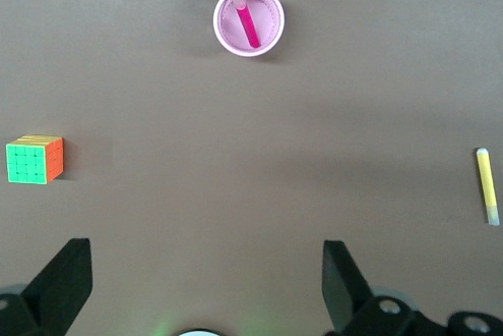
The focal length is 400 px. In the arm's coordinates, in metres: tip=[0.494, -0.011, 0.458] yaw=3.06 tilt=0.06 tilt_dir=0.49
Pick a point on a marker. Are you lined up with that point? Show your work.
Marker: at (248, 25)
Going straight down, the gripper lands at: (240, 119)
Gap right in the image ≈ 0.016 m
Gap up in the image ≈ 0.137 m
Image right, in the arm's axes = (cos(yaw), sin(yaw)) = (cos(3.06), sin(3.06)) = (-0.997, 0.082)
Image up, in the arm's axes = (-sin(yaw), cos(yaw)) = (-0.082, -0.997)
Move = gap right × image right + gap up × image up = 0.016 × (-0.997, 0.082) + 0.137 × (-0.082, -0.997) = (-0.027, -0.135) m
Target = tip + move = (0.494, -0.011) + (-0.027, -0.135) = (0.467, -0.146) m
Distance to move = √((-0.027)² + (-0.135)²) = 0.138 m
Lined up (within 0.02 m)? 0.138 ≥ 0.02, so no
